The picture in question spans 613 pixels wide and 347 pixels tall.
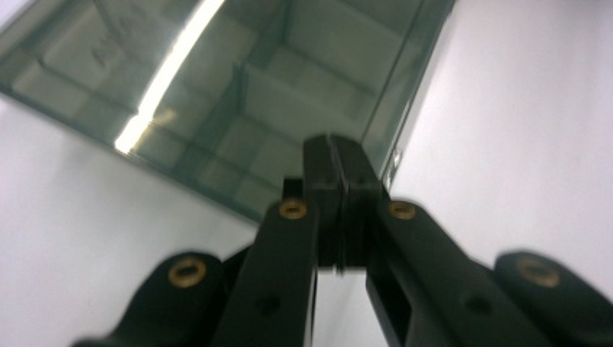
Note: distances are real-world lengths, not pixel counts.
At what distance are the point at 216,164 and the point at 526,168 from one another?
7.21 inches

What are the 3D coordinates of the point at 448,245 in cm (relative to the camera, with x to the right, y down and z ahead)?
(3.0, 1.5, 6.5)

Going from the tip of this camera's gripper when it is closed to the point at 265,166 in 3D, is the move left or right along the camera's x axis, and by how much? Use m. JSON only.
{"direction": "left", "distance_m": 0.030}

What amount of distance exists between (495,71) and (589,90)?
0.257ft

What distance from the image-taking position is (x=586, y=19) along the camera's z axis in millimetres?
243

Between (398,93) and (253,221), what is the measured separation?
0.111 metres

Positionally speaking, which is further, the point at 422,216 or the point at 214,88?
the point at 214,88

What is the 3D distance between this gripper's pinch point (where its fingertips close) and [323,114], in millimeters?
66

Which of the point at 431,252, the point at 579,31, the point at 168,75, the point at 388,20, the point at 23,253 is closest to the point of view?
the point at 431,252

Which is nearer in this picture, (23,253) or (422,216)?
(422,216)

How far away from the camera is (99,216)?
0.133 meters

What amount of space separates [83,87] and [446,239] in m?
0.162

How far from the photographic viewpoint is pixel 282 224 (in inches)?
2.87

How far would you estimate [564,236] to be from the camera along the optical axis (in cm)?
18.4

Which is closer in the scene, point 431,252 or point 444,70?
point 431,252

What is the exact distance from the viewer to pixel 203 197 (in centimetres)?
14.5

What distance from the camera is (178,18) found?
6.44 inches

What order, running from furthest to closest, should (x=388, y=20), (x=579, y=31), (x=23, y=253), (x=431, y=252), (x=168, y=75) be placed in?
1. (x=579, y=31)
2. (x=388, y=20)
3. (x=168, y=75)
4. (x=23, y=253)
5. (x=431, y=252)

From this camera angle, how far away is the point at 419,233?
6.9cm

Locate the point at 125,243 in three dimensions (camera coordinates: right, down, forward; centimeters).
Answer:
(-7.7, 3.0, 13.3)

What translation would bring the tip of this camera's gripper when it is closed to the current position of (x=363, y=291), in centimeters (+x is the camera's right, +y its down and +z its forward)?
(1.7, 5.4, 3.8)

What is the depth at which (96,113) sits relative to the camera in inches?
5.60

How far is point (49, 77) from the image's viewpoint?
14.1 cm

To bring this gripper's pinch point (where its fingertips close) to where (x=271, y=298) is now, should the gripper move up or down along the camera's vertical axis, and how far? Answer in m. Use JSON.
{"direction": "down", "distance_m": 0.019}

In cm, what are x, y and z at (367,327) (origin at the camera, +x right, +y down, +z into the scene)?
(2.9, 7.2, 14.6)

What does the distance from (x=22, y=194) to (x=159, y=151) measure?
5.5 cm
